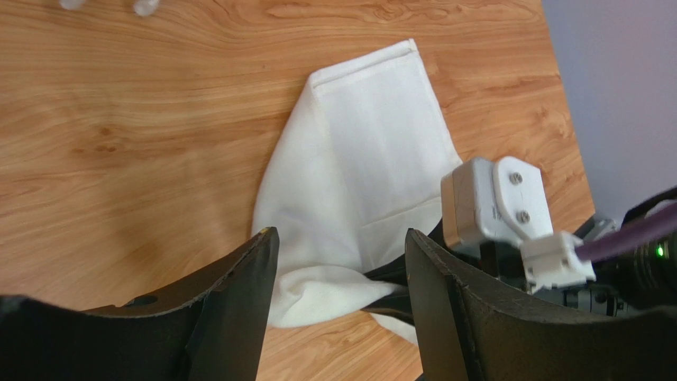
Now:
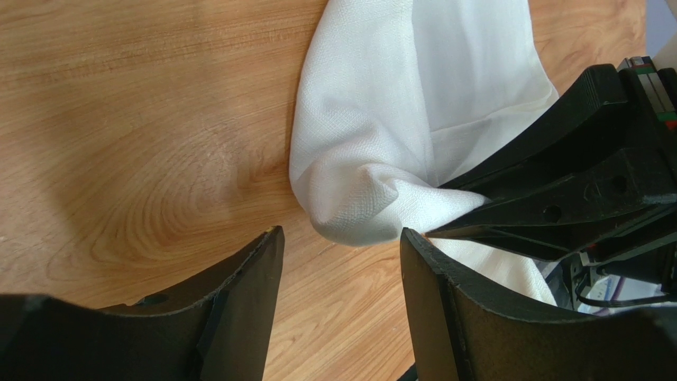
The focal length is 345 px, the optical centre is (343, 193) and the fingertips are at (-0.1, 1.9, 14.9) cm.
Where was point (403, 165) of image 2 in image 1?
[332, 260]
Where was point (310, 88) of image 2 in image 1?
[263, 209]
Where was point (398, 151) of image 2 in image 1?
[328, 249]
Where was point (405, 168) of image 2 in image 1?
[334, 262]
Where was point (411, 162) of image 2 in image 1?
[342, 255]
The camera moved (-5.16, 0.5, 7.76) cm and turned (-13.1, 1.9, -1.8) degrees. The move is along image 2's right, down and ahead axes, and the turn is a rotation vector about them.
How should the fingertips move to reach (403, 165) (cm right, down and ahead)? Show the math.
Same point in image 1: (332, 260)
Lens distortion: small
Without the rotation = (332, 260) rotated by (13.1, -1.9, 1.8) degrees = (320, 180)
Parallax in x = 320 - 403 = -83 px
Pixels from centre = 320 - 343 = -23 px
Depth = (focal length * move right - pixels from centre * move ahead) / parallax = (345 * (-5.16) - (-23) * 7.76) / (-83) = (-1780.2 - (-178.48)) / (-83) = -1601.72 / (-83) = 19.3 cm
Right of the camera = (x - centre x) * depth / focal length = (403 - 343) * 19.3 / 345 = 3.4 cm
Down from the camera = (y - centre y) * depth / focal length = (165 - 193) * 19.3 / 345 = -1.6 cm
Offset = (right, down, depth) - fingertips = (3.4, -1.6, 19.3) - (-0.1, 1.9, 14.9) = (3.5, -3.5, 4.4) cm
Between the fingers? no
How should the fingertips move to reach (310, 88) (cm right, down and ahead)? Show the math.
Same point in image 1: (263, 209)
Lens distortion: small
Without the rotation = (263, 209) rotated by (13.1, -1.9, 1.8) degrees = (250, 126)
Parallax in x = 250 - 310 = -60 px
Pixels from centre = 250 - 343 = -93 px
Depth = (focal length * move right - pixels from centre * move ahead) / parallax = (345 * (-5.16) - (-93) * 7.76) / (-60) = (-1780.2 - (-721.68)) / (-60) = -1058.52 / (-60) = 17.6 cm
Right of the camera = (x - centre x) * depth / focal length = (310 - 343) * 17.6 / 345 = -1.7 cm
Down from the camera = (y - centre y) * depth / focal length = (88 - 193) * 17.6 / 345 = -5.4 cm
Offset = (right, down, depth) - fingertips = (-1.7, -5.4, 17.6) - (-0.1, 1.9, 14.9) = (-1.6, -7.3, 2.7) cm
Between the fingers? no
